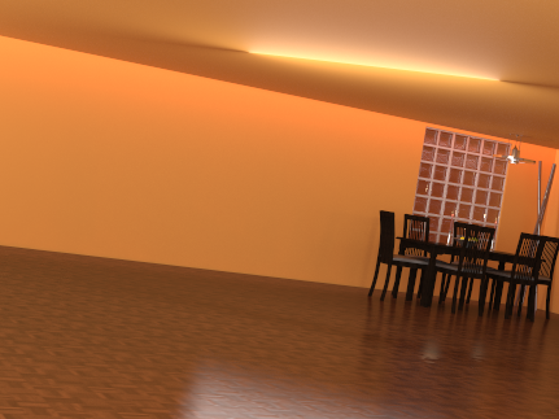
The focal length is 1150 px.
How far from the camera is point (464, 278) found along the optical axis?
1053 cm

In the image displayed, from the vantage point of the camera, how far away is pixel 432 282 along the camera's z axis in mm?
10409

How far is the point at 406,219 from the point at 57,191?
3.25m

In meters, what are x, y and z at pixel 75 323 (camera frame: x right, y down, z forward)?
(-1.03, 0.58, 6.05)

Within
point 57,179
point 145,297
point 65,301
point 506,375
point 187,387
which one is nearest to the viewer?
point 187,387

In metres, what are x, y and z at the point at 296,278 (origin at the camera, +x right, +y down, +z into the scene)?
(0.17, 0.67, 11.26)

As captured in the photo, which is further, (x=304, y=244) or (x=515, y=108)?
(x=304, y=244)

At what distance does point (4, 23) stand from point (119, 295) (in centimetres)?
235

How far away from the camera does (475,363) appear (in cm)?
672

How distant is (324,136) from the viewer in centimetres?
1126

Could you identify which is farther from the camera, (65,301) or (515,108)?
(515,108)

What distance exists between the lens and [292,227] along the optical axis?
11.2 metres

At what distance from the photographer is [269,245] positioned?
11127 millimetres

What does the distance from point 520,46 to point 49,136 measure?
569cm

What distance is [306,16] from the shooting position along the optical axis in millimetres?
5770

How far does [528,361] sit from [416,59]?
82.5 inches

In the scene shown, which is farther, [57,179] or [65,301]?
[57,179]

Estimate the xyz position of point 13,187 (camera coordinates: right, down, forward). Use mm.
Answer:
(-2245, -187, 10184)

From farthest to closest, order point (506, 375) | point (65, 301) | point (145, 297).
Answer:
point (145, 297)
point (65, 301)
point (506, 375)

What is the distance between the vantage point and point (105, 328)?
237 inches

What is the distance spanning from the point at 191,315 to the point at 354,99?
11.4 feet

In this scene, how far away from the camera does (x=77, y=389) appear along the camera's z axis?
4327 mm

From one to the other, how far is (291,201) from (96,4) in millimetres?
4735
